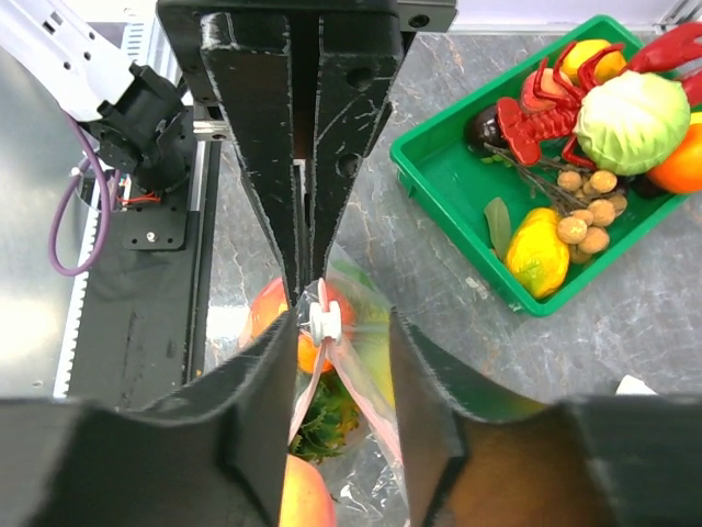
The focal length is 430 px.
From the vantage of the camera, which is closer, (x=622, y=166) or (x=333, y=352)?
(x=333, y=352)

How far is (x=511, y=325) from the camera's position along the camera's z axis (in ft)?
1.555

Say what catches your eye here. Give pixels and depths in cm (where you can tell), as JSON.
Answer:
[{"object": "white slider", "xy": [324, 323], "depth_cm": 15.0}, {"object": "pink zipper", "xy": [313, 384]}, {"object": "green tray", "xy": [455, 225], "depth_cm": 45.0}]

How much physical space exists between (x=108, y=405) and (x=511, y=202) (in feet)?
1.644

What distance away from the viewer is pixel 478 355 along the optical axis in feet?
1.514

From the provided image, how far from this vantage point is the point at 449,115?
1.622 feet

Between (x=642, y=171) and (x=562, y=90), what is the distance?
5.40 inches

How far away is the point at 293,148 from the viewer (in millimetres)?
137

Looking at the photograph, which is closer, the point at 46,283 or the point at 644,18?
the point at 46,283

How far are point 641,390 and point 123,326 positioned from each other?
542 millimetres

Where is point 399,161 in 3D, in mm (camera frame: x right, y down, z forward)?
(56, -112, 471)

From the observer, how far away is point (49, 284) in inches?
18.56

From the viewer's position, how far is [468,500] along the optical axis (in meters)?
0.061

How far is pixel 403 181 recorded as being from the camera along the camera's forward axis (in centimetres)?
51.1

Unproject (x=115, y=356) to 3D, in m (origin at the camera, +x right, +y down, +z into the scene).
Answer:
(-0.245, 0.096, 0.446)

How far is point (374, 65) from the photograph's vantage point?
0.112 meters

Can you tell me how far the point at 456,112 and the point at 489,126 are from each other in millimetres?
41

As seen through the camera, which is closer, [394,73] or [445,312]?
[394,73]
